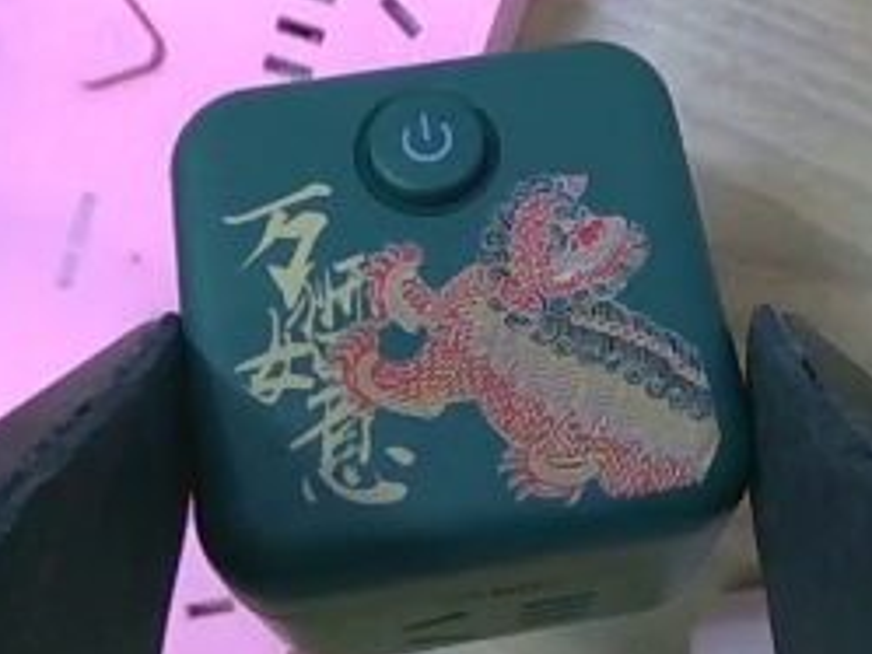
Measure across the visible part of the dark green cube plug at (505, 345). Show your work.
Actual size: about 5.4 cm
Edges: (193, 389), (724, 316)
Size in pixels = sqrt((724 - 193)^2 + (389 - 316)^2) = 536 px
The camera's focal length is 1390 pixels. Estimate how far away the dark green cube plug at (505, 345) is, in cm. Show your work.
Depth = focal length * actual size / size in pixels = 1390 * 5.4 / 536 = 14.0 cm
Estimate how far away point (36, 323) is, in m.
0.222
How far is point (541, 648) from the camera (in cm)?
23.3
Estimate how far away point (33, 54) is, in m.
0.218
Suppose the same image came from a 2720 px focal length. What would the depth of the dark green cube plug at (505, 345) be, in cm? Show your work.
Depth = focal length * actual size / size in pixels = 2720 * 5.4 / 536 = 27.4 cm
